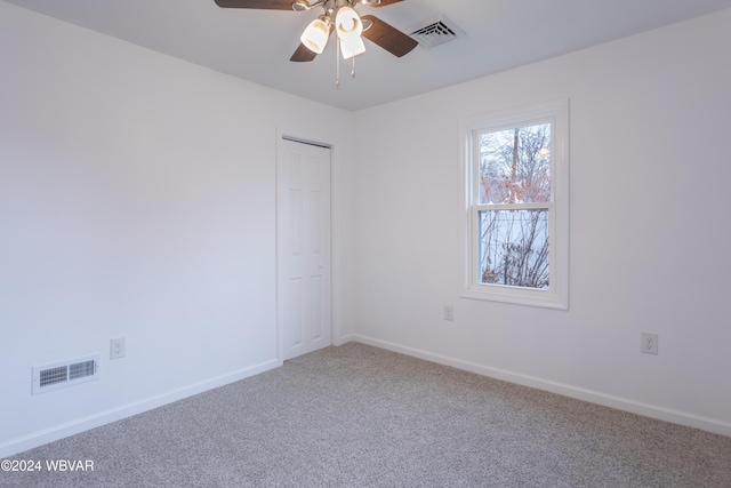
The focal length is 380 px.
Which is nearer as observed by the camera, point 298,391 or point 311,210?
point 298,391

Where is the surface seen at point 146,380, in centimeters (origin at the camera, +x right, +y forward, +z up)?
(-152, 261, -94)

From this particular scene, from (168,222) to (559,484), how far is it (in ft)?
9.36

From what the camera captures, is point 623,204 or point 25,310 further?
point 623,204

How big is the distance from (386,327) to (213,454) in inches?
83.7

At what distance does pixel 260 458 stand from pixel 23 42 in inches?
106

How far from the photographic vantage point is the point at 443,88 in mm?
3393

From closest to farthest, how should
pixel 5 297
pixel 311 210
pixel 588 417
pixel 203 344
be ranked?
pixel 5 297 → pixel 588 417 → pixel 203 344 → pixel 311 210

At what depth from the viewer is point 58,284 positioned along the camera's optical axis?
2262 millimetres

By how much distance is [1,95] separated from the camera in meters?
2.08

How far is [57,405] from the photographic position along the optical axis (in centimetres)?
225

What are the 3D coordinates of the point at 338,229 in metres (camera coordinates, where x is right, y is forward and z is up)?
(-0.29, 4.02, 0.16)

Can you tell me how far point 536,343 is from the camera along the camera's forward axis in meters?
2.93

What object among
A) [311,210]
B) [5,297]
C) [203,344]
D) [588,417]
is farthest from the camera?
[311,210]

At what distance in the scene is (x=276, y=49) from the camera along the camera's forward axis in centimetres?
263

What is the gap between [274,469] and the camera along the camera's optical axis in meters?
1.96

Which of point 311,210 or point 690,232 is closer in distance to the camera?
point 690,232

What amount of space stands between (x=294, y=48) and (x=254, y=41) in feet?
0.89

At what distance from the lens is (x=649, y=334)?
2.48 metres

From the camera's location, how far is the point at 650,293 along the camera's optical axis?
8.11ft

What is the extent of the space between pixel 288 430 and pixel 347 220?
2300 millimetres

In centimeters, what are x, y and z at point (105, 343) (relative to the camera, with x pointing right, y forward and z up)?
(-168, 244, -64)

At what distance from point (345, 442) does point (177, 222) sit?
192 centimetres
